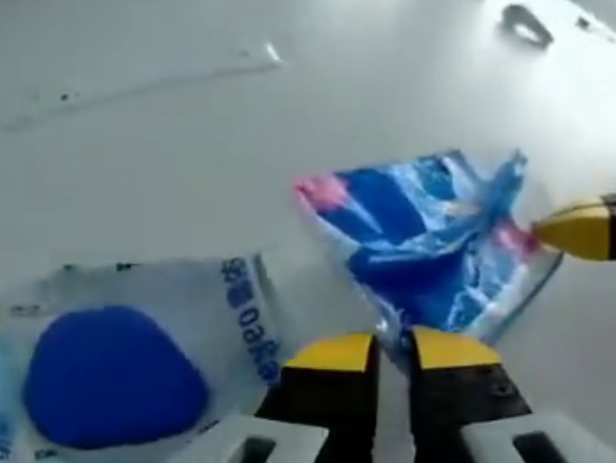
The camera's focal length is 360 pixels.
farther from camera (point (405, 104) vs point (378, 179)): Point (405, 104).
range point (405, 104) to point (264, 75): 14.5 cm.
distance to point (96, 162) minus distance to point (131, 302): 6.9 cm.
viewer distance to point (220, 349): 17.7 cm.
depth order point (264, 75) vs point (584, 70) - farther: Point (584, 70).
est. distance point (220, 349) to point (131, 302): 5.5 cm.
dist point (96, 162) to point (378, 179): 22.0 cm.
